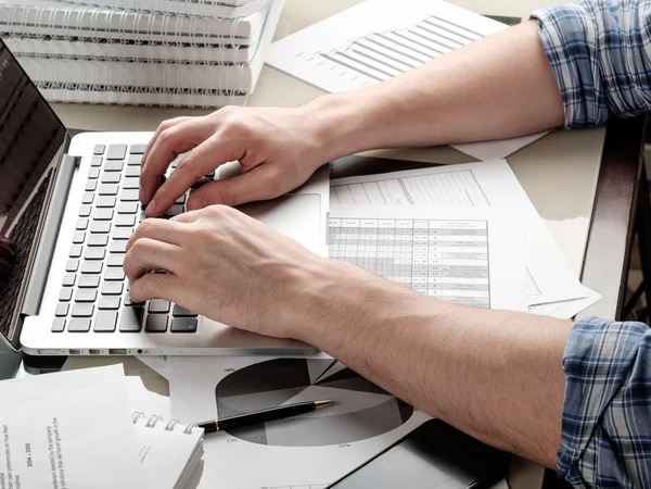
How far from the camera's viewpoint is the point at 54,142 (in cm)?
97

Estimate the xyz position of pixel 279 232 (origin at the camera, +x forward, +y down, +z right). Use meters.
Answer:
(0.91, -0.01, -0.05)

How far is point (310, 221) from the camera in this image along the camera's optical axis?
0.93 m

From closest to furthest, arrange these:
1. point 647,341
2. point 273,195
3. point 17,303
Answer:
point 647,341, point 17,303, point 273,195

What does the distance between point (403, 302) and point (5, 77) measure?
48 centimetres

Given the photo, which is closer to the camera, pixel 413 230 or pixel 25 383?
pixel 25 383

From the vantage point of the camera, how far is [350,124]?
1.01 metres

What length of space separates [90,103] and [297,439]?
2.05ft

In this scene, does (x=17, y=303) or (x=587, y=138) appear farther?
(x=587, y=138)

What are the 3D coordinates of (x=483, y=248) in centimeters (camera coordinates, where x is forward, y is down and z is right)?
(90, 0, 17)

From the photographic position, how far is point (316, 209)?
37.3 inches

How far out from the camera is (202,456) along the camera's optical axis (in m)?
0.69

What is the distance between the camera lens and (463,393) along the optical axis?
2.34ft

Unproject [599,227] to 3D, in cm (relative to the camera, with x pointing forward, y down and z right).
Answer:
(93, -2, 31)

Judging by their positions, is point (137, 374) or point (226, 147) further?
point (226, 147)

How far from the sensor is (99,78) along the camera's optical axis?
1.10m

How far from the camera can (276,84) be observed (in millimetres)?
1143

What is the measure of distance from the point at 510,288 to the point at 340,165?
11.3 inches

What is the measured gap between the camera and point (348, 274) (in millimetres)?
811

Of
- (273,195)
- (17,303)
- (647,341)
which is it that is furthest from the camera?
(273,195)

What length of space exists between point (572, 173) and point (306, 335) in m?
0.43

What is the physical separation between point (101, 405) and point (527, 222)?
0.52m

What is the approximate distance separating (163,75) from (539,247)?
544 mm
